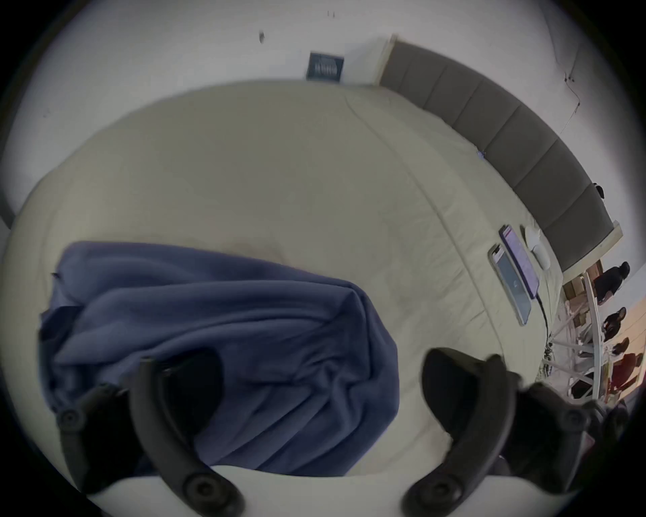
> Camera-to-spot at 363,424 range? A rough figure will do.
Depth: 0.11 m.
> Camera-to-spot at 326,233 range? A rough figure will do.
Depth: 0.25 m.
> Camera-to-spot at 252,148 range? A rough figure will do.
Depth: 0.33 m.
> Camera-to-spot at 425,325 range? A rough figure will do.
Depth: 0.22 m.
> Camera-to-spot at 311,180 range? A rough figure will do.
Depth: 0.30 m.
> Camera-to-spot at 316,255 range? A rough figure will do.
Depth: 0.23 m.
> Please tell me the depth of the spot at 335,383 as seen from the camera. A rough figure will do.
Roughly 0.12 m from the viewpoint.
> I need the actual distance from the spot at 311,180 to the spot at 252,148, not the on-screen one. A rough figure will do.
0.15 m
